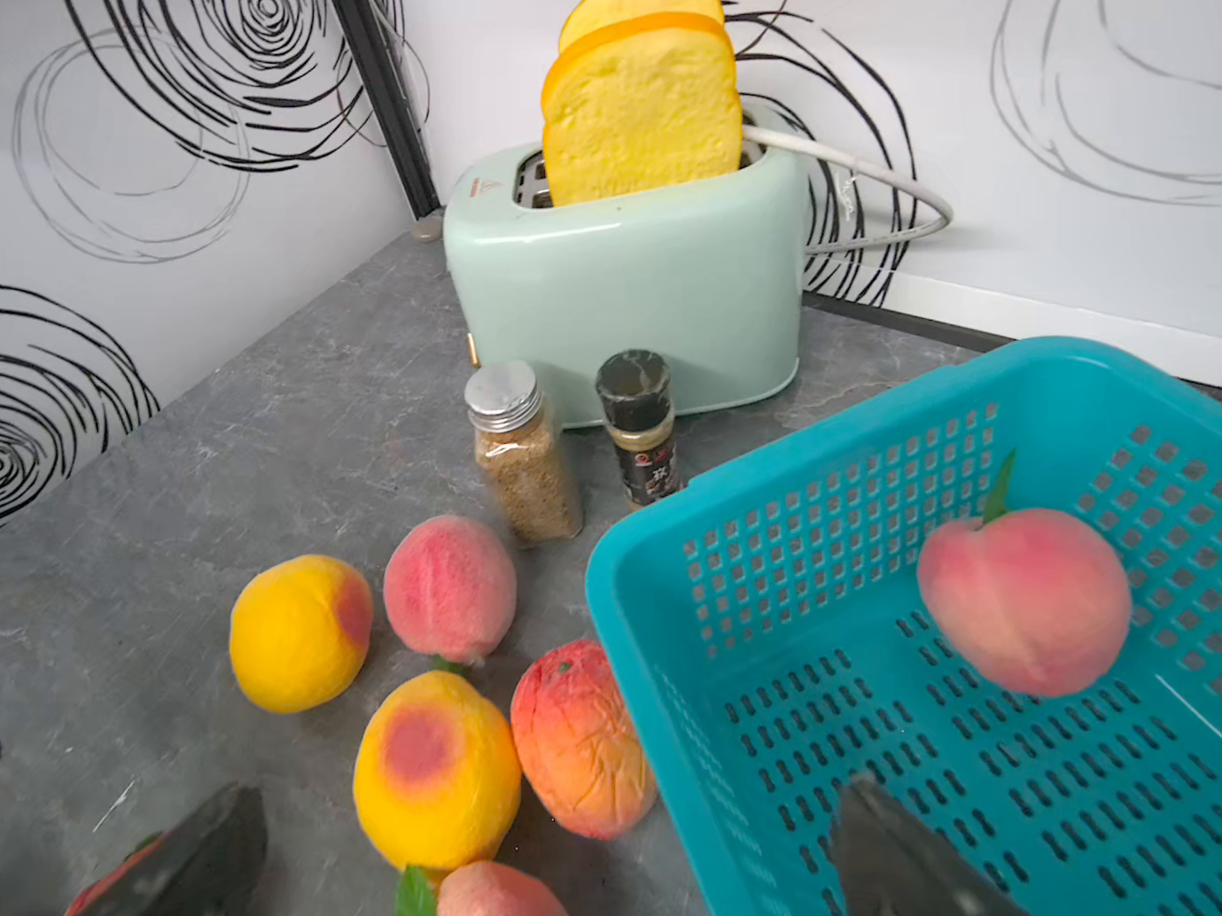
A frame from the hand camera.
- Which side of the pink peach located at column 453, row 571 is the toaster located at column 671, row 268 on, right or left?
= right
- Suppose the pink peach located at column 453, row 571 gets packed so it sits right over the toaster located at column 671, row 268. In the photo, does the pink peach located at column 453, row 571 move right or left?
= right
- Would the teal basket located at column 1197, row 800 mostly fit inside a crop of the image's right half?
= yes
